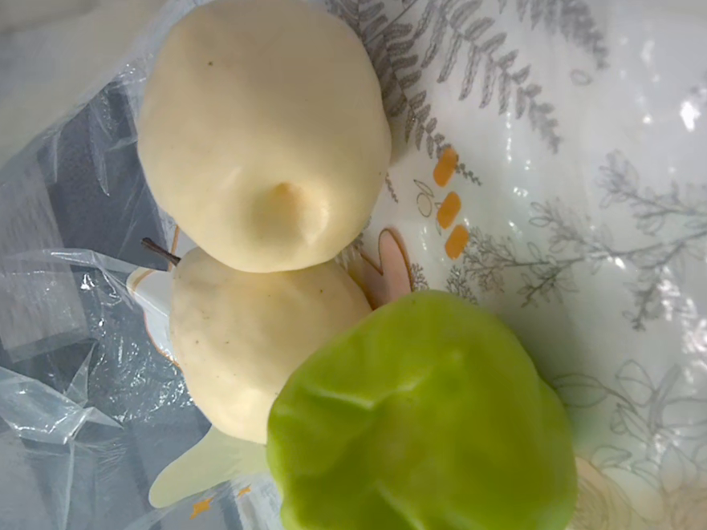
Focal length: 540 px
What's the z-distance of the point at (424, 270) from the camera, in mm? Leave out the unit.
178
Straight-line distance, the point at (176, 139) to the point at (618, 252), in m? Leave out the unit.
0.106
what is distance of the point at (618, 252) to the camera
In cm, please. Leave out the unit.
11.1
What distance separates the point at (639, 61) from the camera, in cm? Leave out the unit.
9.7
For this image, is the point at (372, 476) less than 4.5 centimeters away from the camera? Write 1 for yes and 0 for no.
0
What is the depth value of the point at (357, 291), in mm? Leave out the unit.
189
